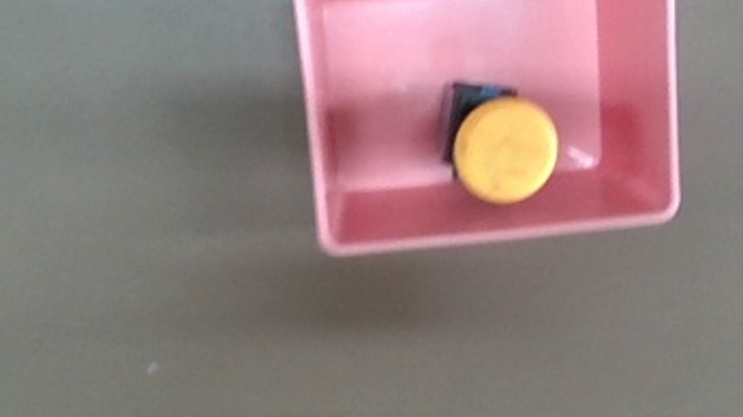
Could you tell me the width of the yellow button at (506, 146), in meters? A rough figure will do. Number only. 0.04
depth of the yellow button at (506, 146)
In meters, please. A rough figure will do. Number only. 0.31
